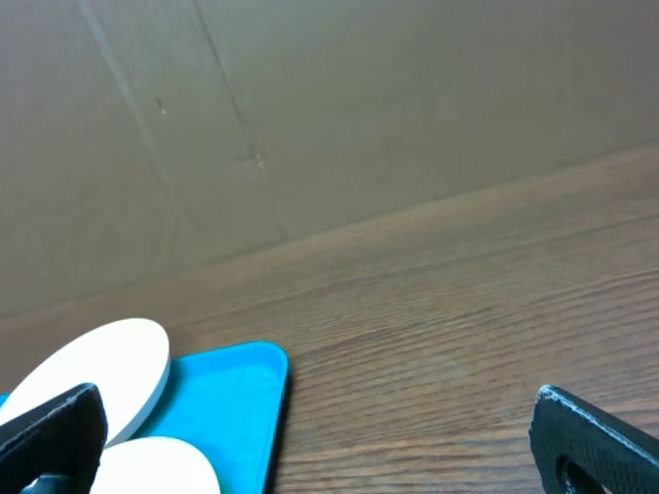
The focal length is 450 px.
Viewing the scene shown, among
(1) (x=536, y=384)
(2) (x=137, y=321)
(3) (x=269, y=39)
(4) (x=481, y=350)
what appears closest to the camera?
(1) (x=536, y=384)

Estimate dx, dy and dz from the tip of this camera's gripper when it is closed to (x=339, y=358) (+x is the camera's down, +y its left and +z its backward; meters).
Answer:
(0.063, -0.012, -0.293)

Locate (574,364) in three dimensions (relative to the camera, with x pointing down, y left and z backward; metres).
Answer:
(0.079, -0.166, -0.306)

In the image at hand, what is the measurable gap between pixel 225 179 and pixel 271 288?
0.18 meters

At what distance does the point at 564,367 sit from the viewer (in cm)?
30.6

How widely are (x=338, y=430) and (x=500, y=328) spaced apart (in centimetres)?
15.1

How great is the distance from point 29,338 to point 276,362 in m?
0.48

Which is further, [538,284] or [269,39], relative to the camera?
[269,39]

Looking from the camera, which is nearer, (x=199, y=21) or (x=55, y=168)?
(x=199, y=21)

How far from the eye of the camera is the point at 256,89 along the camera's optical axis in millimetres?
561

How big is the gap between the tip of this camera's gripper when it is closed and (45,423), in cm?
5.0

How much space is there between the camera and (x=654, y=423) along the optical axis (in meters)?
0.25

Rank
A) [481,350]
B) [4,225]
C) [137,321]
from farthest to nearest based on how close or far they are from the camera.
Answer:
[4,225]
[137,321]
[481,350]

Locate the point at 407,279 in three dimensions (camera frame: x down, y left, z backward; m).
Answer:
(0.033, -0.079, -0.463)

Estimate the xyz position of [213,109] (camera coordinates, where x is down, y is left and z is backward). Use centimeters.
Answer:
(-18.1, 15.2, -57.7)

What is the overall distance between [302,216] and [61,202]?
0.37m

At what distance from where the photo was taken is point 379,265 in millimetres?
507

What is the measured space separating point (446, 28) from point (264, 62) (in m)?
0.22

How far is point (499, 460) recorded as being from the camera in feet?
0.86

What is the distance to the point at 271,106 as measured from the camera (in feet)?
1.87

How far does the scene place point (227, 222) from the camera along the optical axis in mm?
651

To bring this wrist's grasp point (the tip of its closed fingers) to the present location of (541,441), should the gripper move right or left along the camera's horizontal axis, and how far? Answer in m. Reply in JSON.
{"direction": "right", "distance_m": 0.047}

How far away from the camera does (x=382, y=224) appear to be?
23.63 inches

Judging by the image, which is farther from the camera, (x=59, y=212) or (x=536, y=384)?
(x=59, y=212)

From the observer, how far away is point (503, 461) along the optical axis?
0.857 ft

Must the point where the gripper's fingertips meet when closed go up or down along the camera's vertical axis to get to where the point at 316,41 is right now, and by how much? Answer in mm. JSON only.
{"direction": "up", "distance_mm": 280}

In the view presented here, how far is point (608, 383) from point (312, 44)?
456mm
